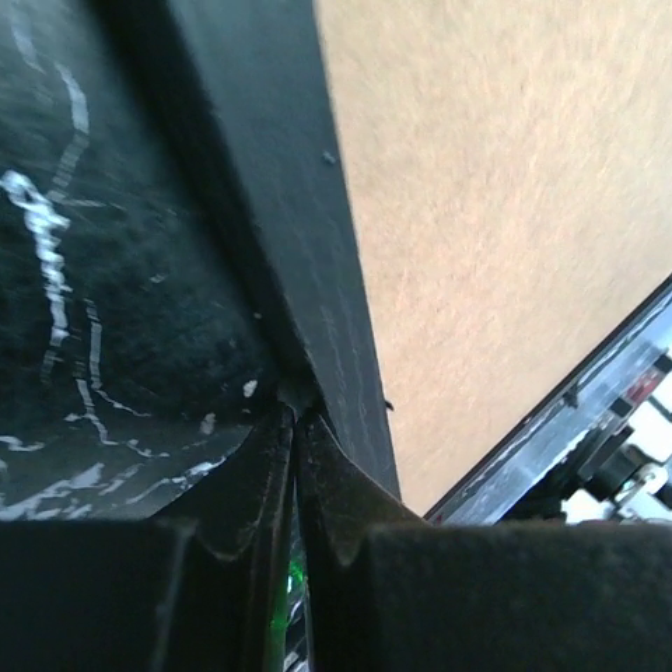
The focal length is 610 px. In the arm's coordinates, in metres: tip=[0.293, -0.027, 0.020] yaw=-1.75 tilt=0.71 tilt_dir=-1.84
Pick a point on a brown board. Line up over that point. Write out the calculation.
Brown board: at (567, 129)
Going straight down, the gripper lands at: (285, 405)
Error right in the picture ≈ 0.096 m
Error up in the picture ≈ 0.038 m
Picture right, in the arm's axes = (cos(yaw), sin(yaw)) = (cos(-1.75), sin(-1.75)) = (-0.178, -0.984)
Picture up, in the arm's axes = (-sin(yaw), cos(yaw)) = (0.984, -0.178)
Move = error right * picture right + error up * picture up = 0.096 * (-0.178, -0.984) + 0.038 * (0.984, -0.178) = (0.020, -0.101) m
Goal = tip + move = (0.293, -0.027) + (0.020, -0.101) = (0.313, -0.128) m
Distance to move = sqrt(0.020^2 + (-0.101)^2) = 0.103 m
Already lined up (within 0.02 m)? 0.103 >= 0.02, so no
